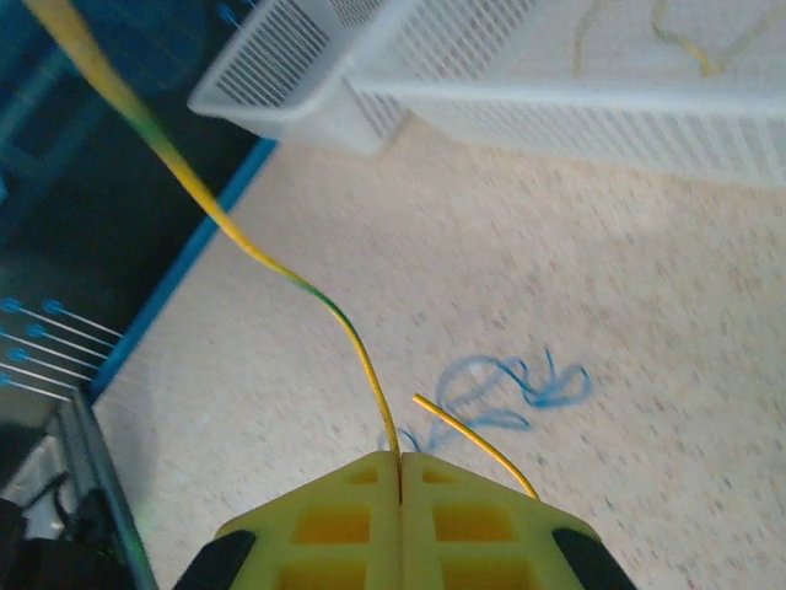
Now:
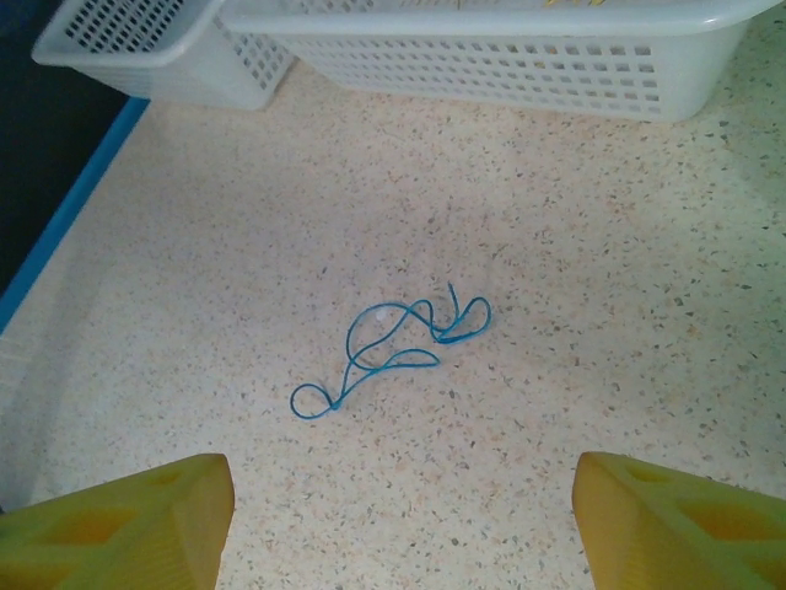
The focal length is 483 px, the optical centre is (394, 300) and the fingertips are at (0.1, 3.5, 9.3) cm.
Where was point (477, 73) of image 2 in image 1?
[594, 136]
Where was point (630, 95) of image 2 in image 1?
[763, 166]
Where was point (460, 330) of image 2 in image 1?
[554, 396]
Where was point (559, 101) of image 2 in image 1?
[679, 166]
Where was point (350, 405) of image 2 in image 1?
[436, 454]
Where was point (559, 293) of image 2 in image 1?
[666, 369]
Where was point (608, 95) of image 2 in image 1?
[737, 165]
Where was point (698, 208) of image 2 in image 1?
out of view
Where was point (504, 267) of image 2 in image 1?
[606, 334]
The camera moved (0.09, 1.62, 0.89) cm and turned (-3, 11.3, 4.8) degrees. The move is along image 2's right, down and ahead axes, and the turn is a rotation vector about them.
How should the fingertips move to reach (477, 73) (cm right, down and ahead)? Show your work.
Same point in image 1: (594, 136)
Lens distortion: small
Corrected for the turn = (594, 136) rotated by (3, -11.3, -4.8) degrees = (478, 106)
Parallax in y = 106 - 73 = 33 px
Pixels from centre = 106 - 300 = -194 px
Depth = (focal length * move down - pixels from centre * move ahead) / parallax = (483 * 1.62 - (-194) * 0.89) / 33 = (782.46 - (-172.66)) / 33 = 955.12 / 33 = 28.9 cm
Right of the camera = (x - centre x) * depth / focal length = (477 - 394) * 28.9 / 483 = 5.0 cm
Down from the camera = (y - centre y) * depth / focal length = (73 - 300) * 28.9 / 483 = -13.6 cm
Offset = (right, down, depth) - fingertips = (5.0, -13.6, 28.9) - (0.1, 3.5, 9.3) = (4.9, -17.1, 19.6) cm
Between the fingers? no
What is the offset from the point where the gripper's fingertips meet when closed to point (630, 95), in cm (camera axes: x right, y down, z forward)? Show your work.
Same point in image 1: (763, 166)
Lens distortion: small
Corrected for the turn = (763, 166) rotated by (3, -11.3, -4.8) degrees = (623, 132)
Parallax in y = 132 - 95 = 37 px
Pixels from centre = 132 - 300 = -168 px
Depth = (focal length * move down - pixels from centre * move ahead) / parallax = (483 * 1.62 - (-168) * 0.89) / 37 = (782.46 - (-149.52)) / 37 = 931.98 / 37 = 25.2 cm
Right of the camera ~ 12.5 cm
Down from the camera ~ -10.8 cm
Offset = (right, down, depth) - fingertips = (12.5, -10.8, 25.2) - (0.1, 3.5, 9.3) = (12.4, -14.3, 15.9) cm
Between the fingers? no
